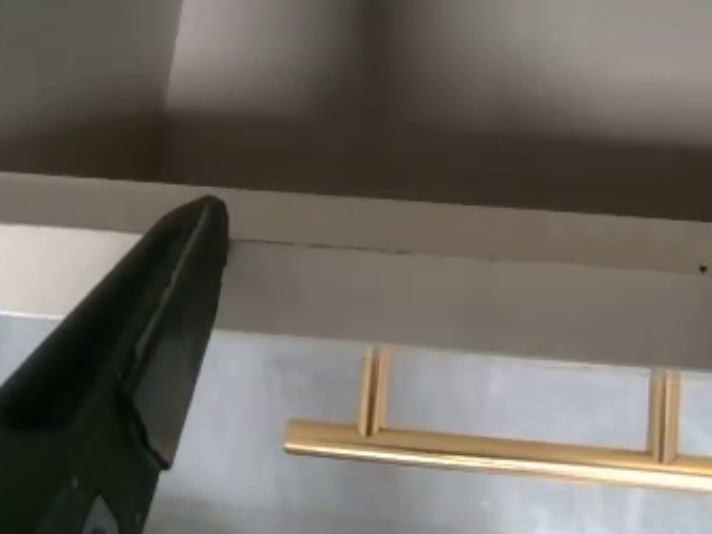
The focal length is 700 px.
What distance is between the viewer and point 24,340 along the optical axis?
2.342 ft

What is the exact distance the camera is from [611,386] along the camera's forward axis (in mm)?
605

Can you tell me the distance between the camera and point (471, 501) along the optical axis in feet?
2.009

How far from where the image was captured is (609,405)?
600 millimetres

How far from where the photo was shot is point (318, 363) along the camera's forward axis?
2.133 ft

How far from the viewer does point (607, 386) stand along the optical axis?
0.606 metres

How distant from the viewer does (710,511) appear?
0.576 metres

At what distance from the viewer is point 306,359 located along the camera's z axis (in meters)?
0.655

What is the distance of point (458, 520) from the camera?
0.613m
